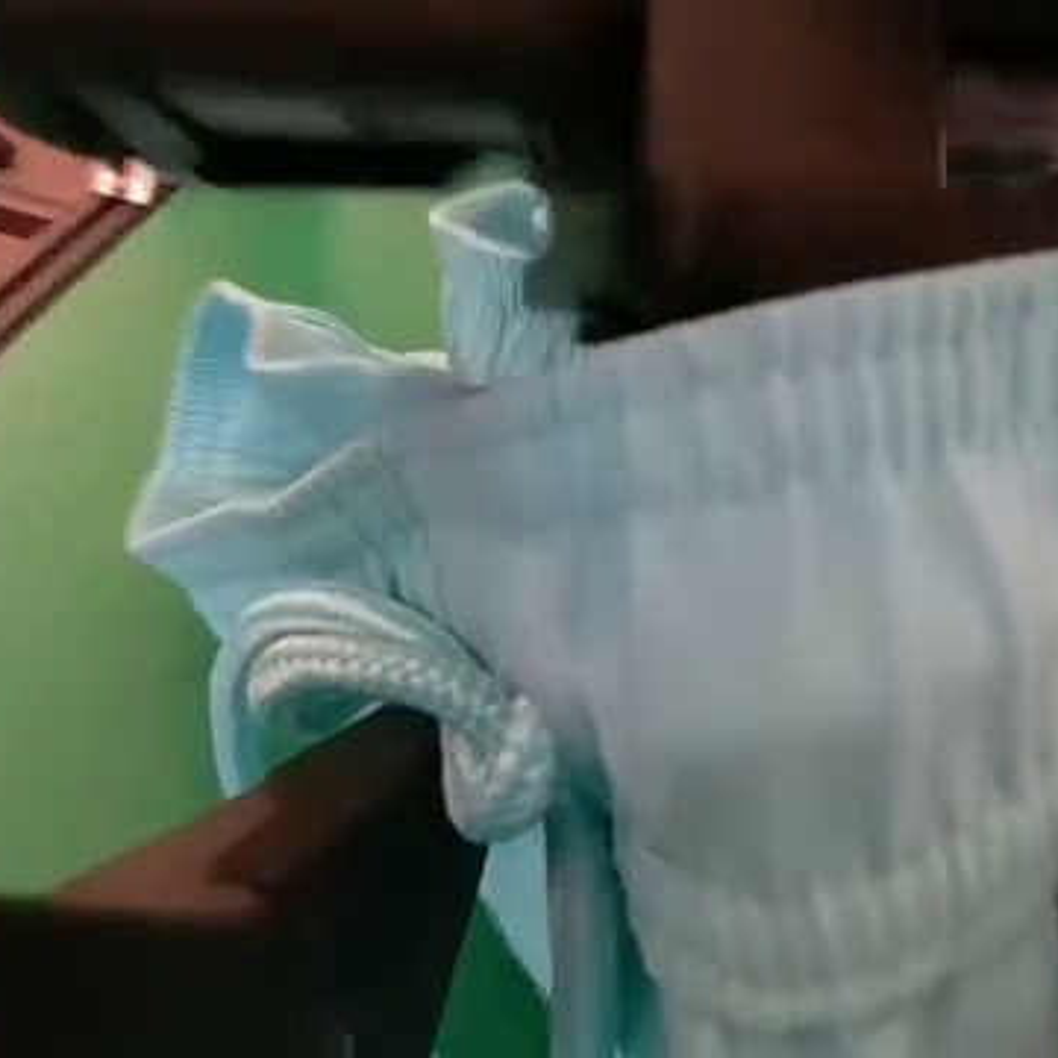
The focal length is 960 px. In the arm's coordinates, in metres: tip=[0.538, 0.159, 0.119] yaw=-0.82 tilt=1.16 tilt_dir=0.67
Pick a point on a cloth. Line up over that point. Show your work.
Cloth: at (718, 553)
Going straight down, the gripper lands at: (749, 692)
Error right in the image: about -0.014 m
Error up in the image: about -0.020 m, ignoring height (the point only appears above the landing spot because of the viewpoint)
Image right, in the arm's axes = (cos(yaw), sin(yaw)) = (cos(-0.82), sin(-0.82)) = (0.682, -0.731)
Image up, in the arm's axes = (-sin(yaw), cos(yaw)) = (0.731, 0.682)
Move = error right * image right + error up * image up = -0.014 * (0.682, -0.731) + (-0.020) * (0.731, 0.682) = (-0.024, -0.003) m
Target = tip + move = (0.538, 0.159) + (-0.024, -0.003) = (0.514, 0.156) m
Length of the move = sqrt((-0.024)^2 + (-0.003)^2) = 0.024 m
Lined up before the move (within 0.02 m)? 0.024 >= 0.02, so no
